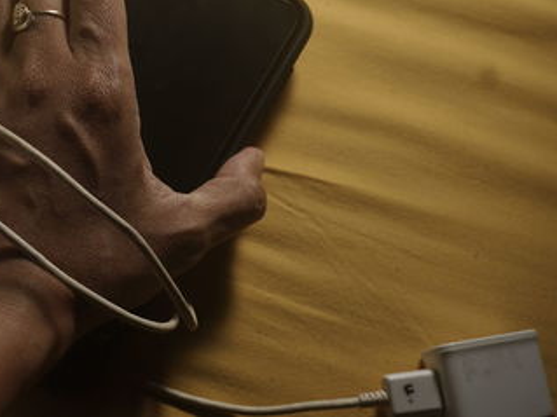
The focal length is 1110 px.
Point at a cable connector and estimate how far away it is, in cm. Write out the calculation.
Position in the image: (412, 395)
Opposite edges: (383, 384), (442, 403)
Span in pixels = √((442 - 383)² + (403 - 384)²) = 62 px
Actual span ≈ 2.3 cm
Distance from the camera = focal length × actual span / span in pixels = 1110 × 2.3 / 62 = 41.2 cm
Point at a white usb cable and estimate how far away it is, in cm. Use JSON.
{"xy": [88, 292], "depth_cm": 36.5}
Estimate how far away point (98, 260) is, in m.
0.380
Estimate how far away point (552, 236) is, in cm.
45.0
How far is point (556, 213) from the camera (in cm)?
45.3
